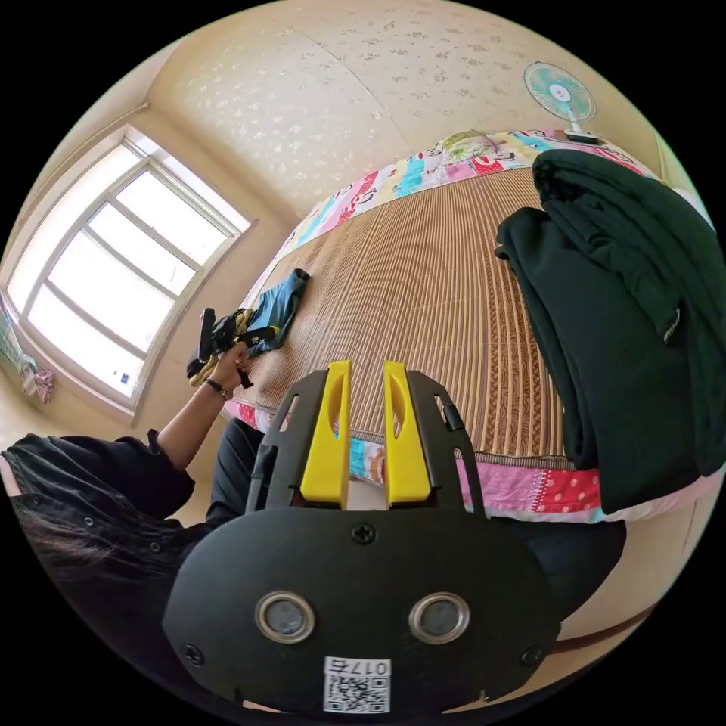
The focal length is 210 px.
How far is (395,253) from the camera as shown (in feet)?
1.481

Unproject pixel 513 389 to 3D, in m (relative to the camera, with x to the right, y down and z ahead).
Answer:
(0.170, 0.021, 0.202)

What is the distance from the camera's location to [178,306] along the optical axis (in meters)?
1.103

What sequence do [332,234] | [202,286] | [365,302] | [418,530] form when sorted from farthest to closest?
[202,286] → [332,234] → [365,302] → [418,530]

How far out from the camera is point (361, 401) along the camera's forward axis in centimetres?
31.5

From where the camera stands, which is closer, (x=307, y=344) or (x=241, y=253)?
(x=307, y=344)

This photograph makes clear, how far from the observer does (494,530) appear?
0.136ft

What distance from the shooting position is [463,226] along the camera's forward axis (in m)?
0.374

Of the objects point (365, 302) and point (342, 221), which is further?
point (342, 221)

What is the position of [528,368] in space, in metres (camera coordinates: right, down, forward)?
(0.194, -0.002, 0.201)

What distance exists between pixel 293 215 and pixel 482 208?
1.745 meters

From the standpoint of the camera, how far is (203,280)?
3.750ft

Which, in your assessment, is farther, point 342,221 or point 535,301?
point 342,221

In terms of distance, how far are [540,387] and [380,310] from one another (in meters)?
0.292

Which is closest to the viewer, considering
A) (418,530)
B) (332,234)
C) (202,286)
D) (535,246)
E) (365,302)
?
(418,530)

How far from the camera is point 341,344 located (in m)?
0.403

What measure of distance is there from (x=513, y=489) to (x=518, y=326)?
19.8 centimetres

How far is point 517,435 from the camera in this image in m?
0.179

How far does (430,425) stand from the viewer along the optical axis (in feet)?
0.262

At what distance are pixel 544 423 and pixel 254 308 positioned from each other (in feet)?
3.401

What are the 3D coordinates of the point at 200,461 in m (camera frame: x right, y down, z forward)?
(-1.173, 0.658, 1.175)

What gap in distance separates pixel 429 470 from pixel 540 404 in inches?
8.02

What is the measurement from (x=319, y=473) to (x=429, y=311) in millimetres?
316
